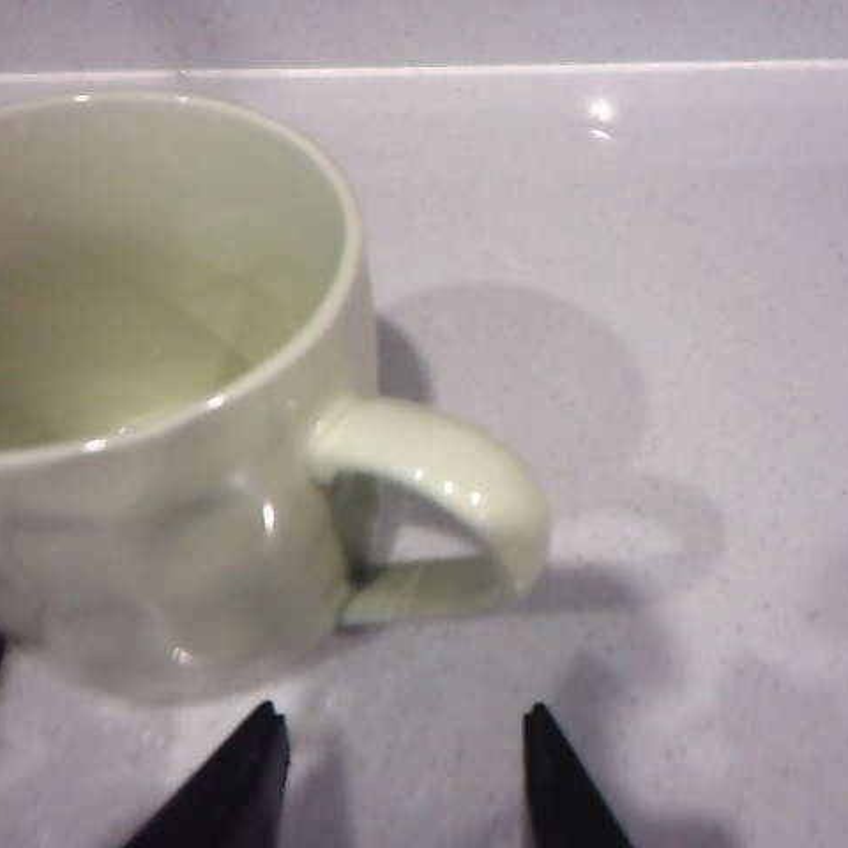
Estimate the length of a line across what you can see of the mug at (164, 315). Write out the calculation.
Actual size: about 11.6 cm
Edge pixels: (97, 95), (273, 667)
Size in the image = sqrt((273 - 97)^2 + (667 - 95)^2) = 598 px
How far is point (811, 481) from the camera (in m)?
0.215
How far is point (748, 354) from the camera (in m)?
0.246
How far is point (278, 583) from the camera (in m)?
0.142
